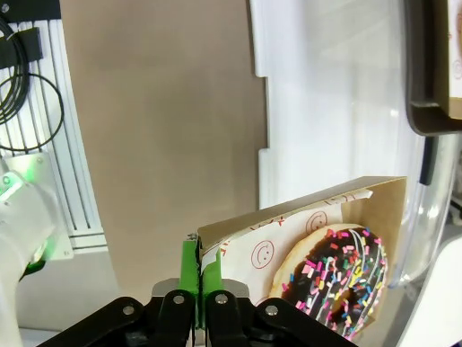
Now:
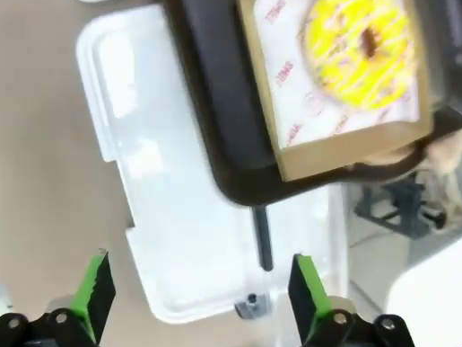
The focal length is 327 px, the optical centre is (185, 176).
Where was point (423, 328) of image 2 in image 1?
[451, 302]
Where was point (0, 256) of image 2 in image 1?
[104, 168]
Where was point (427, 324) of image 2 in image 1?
[454, 299]
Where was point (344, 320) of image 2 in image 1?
on the gripper
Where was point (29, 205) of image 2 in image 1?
[157, 112]
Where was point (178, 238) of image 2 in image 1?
[299, 167]
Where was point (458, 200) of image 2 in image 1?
out of view
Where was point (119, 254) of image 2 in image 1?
[240, 177]
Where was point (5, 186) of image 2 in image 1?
[134, 88]
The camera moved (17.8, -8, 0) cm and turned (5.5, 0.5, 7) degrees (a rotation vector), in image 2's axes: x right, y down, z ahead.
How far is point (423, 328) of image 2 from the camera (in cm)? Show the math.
Match in image 1: (451, 302)
Lens distortion: too large to triangulate
Depth by eye ≈ 67.2 cm
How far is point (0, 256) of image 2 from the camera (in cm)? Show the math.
Match in image 1: (104, 168)
Lens distortion: too large to triangulate
Depth by eye ≈ 45.1 cm
